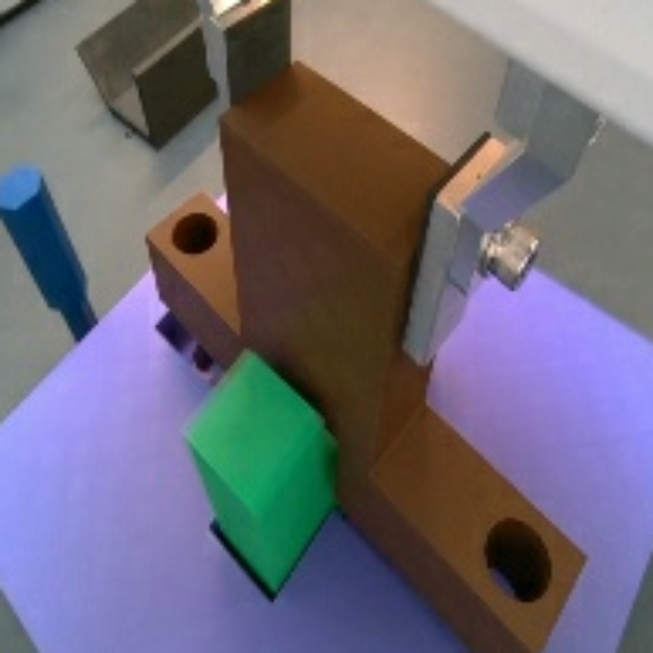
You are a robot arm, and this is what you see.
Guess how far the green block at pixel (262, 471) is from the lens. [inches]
6.0 in
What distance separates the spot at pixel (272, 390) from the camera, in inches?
6.5 in
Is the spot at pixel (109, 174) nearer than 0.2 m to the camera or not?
no
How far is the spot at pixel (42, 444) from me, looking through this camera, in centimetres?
21.9 cm
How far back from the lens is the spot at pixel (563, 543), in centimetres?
16.7 cm
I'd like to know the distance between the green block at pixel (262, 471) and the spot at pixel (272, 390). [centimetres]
2.2 cm
